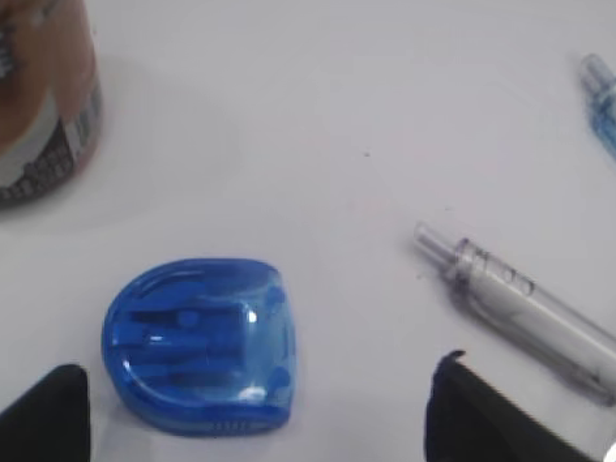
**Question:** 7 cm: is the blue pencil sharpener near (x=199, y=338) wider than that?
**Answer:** nope

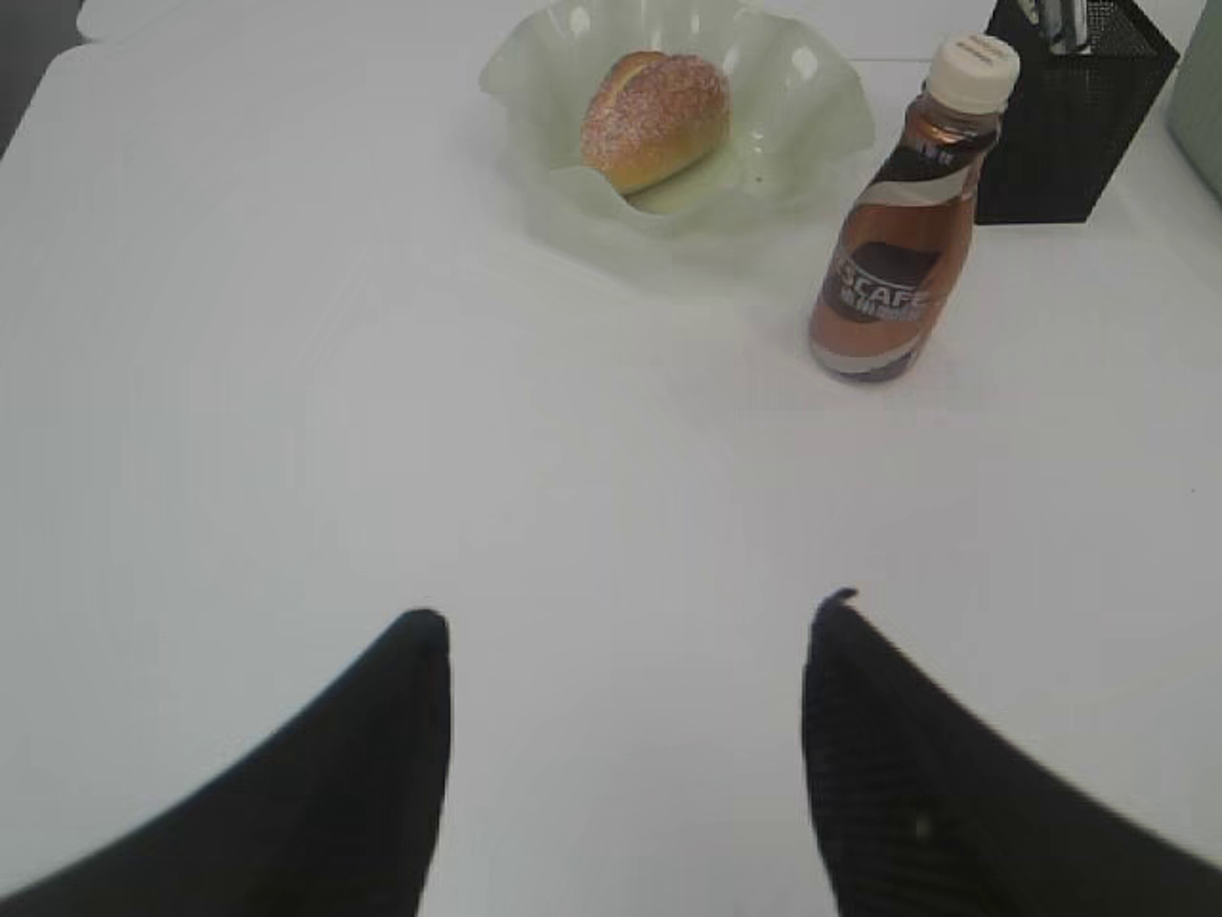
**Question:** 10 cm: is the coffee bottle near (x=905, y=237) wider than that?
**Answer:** nope

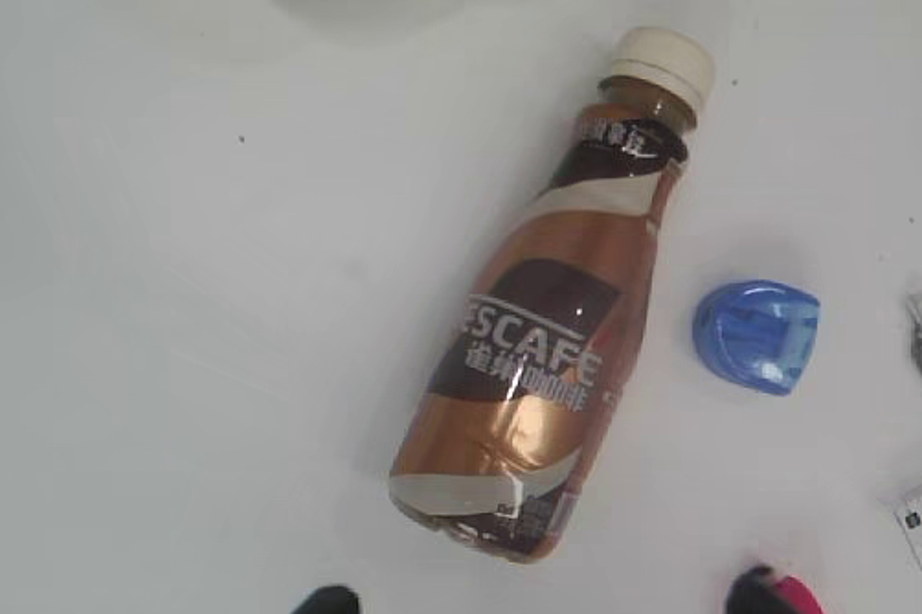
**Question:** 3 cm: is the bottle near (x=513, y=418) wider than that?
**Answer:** yep

